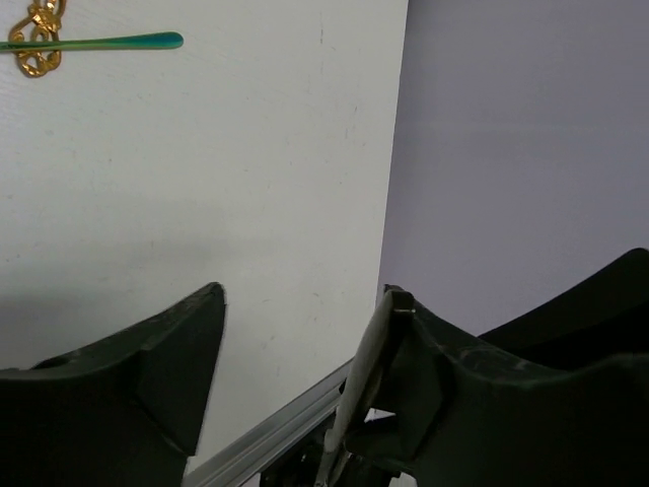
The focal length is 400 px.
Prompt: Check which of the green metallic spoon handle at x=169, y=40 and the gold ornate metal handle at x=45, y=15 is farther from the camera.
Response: The green metallic spoon handle

